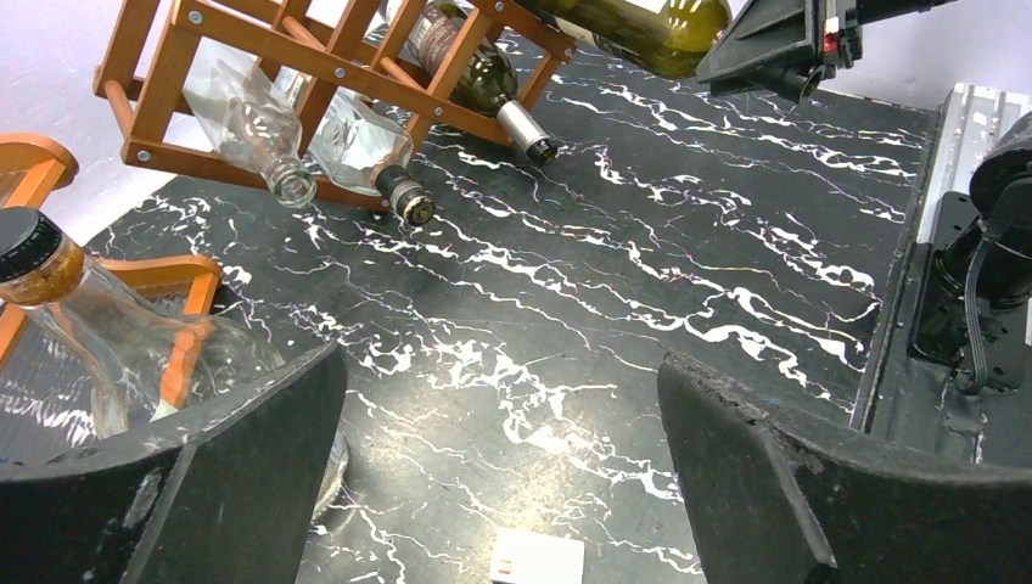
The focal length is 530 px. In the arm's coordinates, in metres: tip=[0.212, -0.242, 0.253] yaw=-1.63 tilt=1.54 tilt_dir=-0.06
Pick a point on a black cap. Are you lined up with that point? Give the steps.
Black cap: pixel (31, 234)
Where the gripper would land if it went straight down: (524, 547)
Error right in the picture: about -0.158 m
Error up in the picture: about 0.048 m
Picture right, in the arm's axes = (cos(yaw), sin(yaw)) = (cos(-1.63), sin(-1.63)) = (-0.059, -0.998)
Picture up, in the arm's axes = (-sin(yaw), cos(yaw)) = (0.998, -0.059)
Move = error right * picture right + error up * picture up = -0.158 * (-0.059, -0.998) + 0.048 * (0.998, -0.059) = (0.057, 0.155) m
Target = tip + move = (0.212, -0.242) + (0.057, 0.155) = (0.269, -0.087) m
Length of the move = sqrt(0.057^2 + 0.155^2) = 0.165 m
Lined up (within 0.02 m)? 0.165 >= 0.02, so no
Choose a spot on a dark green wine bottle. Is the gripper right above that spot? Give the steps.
Dark green wine bottle: pixel (661, 33)
Where the gripper would land if it went straight down: (524, 547)
Error right in the picture: about 0.116 m
Error up in the picture: about 0.321 m
Picture right, in the arm's axes = (cos(yaw), sin(yaw)) = (cos(-1.63), sin(-1.63)) = (-0.059, -0.998)
Picture up, in the arm's axes = (-sin(yaw), cos(yaw)) = (0.998, -0.059)
Move = error right * picture right + error up * picture up = 0.116 * (-0.059, -0.998) + 0.321 * (0.998, -0.059) = (0.314, -0.135) m
Target = tip + move = (0.212, -0.242) + (0.314, -0.135) = (0.526, -0.377) m
Length of the move = sqrt(0.314^2 + (-0.135)^2) = 0.342 m
Lined up (within 0.02 m)? 0.342 >= 0.02, so no
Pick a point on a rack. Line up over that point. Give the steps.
Rack: pixel (331, 48)
Where the gripper would land if it went straight down: (524, 547)
Error right in the picture: about -0.135 m
Error up in the picture: about 0.321 m
Picture right, in the arm's axes = (cos(yaw), sin(yaw)) = (cos(-1.63), sin(-1.63)) = (-0.059, -0.998)
Picture up, in the arm's axes = (-sin(yaw), cos(yaw)) = (0.998, -0.059)
Move = error right * picture right + error up * picture up = -0.135 * (-0.059, -0.998) + 0.321 * (0.998, -0.059) = (0.328, 0.116) m
Target = tip + move = (0.212, -0.242) + (0.328, 0.116) = (0.540, -0.126) m
Length of the move = sqrt(0.328^2 + 0.116^2) = 0.348 m
Lined up already (within 0.02 m)? 0.348 >= 0.02, so no
